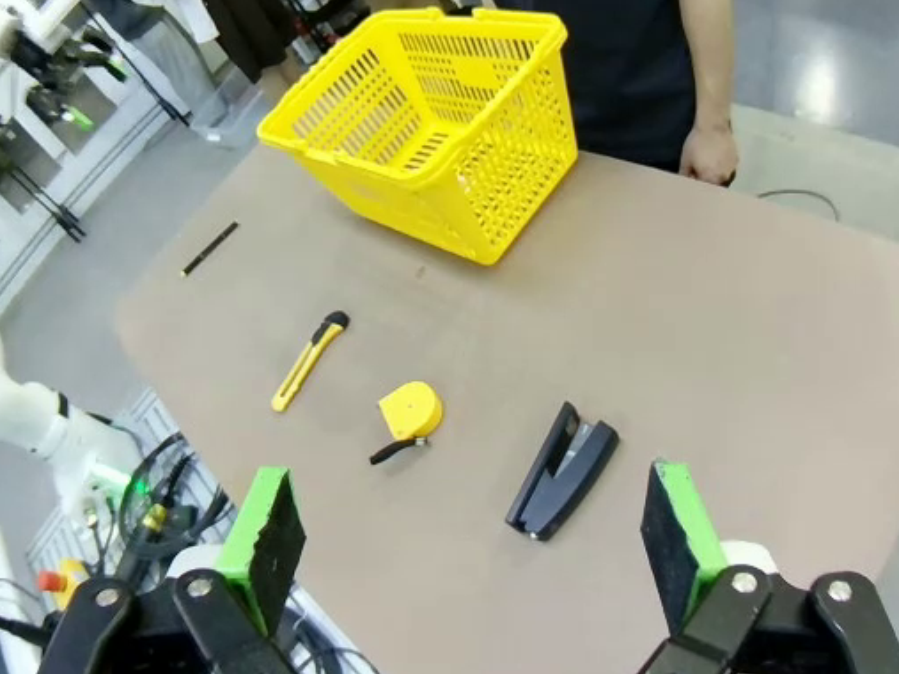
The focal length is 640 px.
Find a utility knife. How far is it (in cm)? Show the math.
Location: (307, 359)
Edges: (273, 407), (343, 312)
Size in the image = √((343 − 273)² + (407 − 312)²) = 118 px
Physical size ≈ 14.6 cm
Distance from the camera = focal length × physical size / size in the image = 640 × 14.6 / 118 = 79.2 cm
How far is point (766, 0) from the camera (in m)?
2.290
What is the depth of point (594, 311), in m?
0.642
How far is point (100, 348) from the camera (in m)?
2.758
